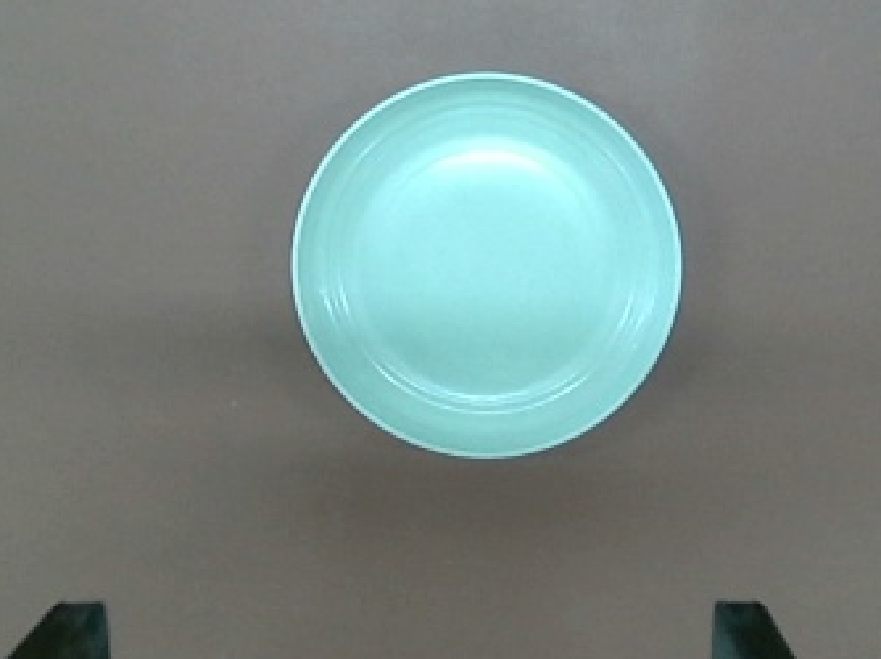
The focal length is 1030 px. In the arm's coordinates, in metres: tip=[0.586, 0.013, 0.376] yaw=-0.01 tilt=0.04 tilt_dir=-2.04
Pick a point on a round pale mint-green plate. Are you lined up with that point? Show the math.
Round pale mint-green plate: at (484, 233)
Spot straight below the gripper: (472, 266)
Error right in the image ≈ 0.007 m
Error up in the image ≈ 0.017 m
Image right, in the arm's axes = (cos(yaw), sin(yaw)) = (cos(-0.01), sin(-0.01)) = (1.000, -0.010)
Image up, in the arm's axes = (-sin(yaw), cos(yaw)) = (0.010, 1.000)
Move = error right × image right + error up × image up = 0.007 × (1.000, -0.010) + 0.017 × (0.010, 1.000) = (0.007, 0.017) m
Target = tip + move = (0.586, 0.013) + (0.007, 0.017) = (0.593, 0.030) m
Length of the move = √(0.007² + 0.017²) = 0.018 m
Lined up (within 0.02 m)? 0.018 < 0.02, so yes
